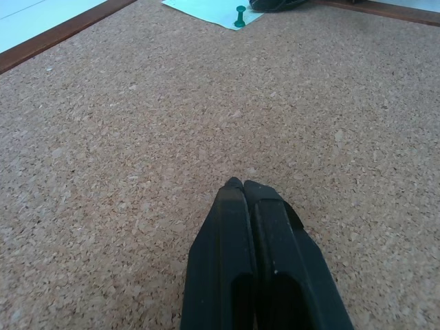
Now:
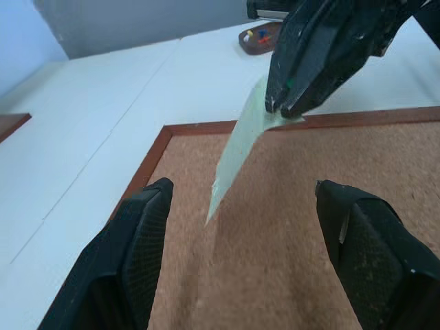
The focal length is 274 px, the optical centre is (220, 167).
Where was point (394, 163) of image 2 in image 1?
[393, 49]
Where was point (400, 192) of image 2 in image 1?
[384, 69]
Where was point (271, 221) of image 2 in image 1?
[240, 55]
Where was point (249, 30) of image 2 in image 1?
out of view
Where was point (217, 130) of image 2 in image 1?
out of view
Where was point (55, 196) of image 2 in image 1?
out of view
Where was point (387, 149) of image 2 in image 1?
[393, 38]
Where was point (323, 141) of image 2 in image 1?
[330, 17]
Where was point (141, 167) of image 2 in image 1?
out of view
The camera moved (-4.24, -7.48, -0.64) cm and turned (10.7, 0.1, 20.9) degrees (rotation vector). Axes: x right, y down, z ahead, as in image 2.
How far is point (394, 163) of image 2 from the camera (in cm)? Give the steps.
Match in image 1: (393, 49)
Lens distortion: small
With the camera's turn undone = (393, 49) rotated by (-10.7, -0.1, -20.9) degrees = (339, 56)
Shift in y = 56 − 163 = -107 px
Pixels from centre = 56 − 167 = -111 px
Depth = (focal length × move down − pixels from centre × move ahead) / shift = (274 × (-7.48) − (-111) × (-0.64)) / (-107) = (-2049.52 − 71.04) / (-107) = -2120.56 / (-107) = 19.8 cm
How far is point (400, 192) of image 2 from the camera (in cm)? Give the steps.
Match in image 1: (384, 69)
Lens distortion: small
With the camera's turn undone = (384, 69) rotated by (-10.7, -0.1, -20.9) degrees = (339, 75)
Shift in y = 75 − 192 = -117 px
Pixels from centre = 75 − 167 = -92 px
Depth = (focal length × move down − pixels from centre × move ahead) / shift = (274 × (-7.48) − (-92) × (-0.64)) / (-117) = (-2049.52 − 58.88) / (-117) = -2108.4 / (-117) = 18.0 cm
